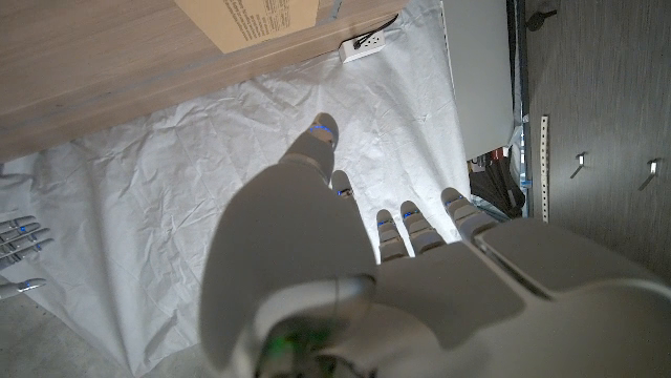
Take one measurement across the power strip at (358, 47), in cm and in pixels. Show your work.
Actual size ≈ 14.6 cm
Endpoints: (340, 54), (384, 38)
Apparent size = √((384 - 340)² + (54 - 38)²) = 47 px
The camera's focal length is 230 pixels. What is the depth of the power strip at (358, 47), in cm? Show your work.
Distance from the camera = focal length × actual size / apparent size = 230 × 14.6 / 47 = 71.4 cm
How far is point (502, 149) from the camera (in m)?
1.779
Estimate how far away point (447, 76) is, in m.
0.824
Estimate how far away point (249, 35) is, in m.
0.307
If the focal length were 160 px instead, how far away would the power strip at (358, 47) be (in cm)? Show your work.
Distance from the camera = focal length × actual size / apparent size = 160 × 14.6 / 47 = 49.7 cm
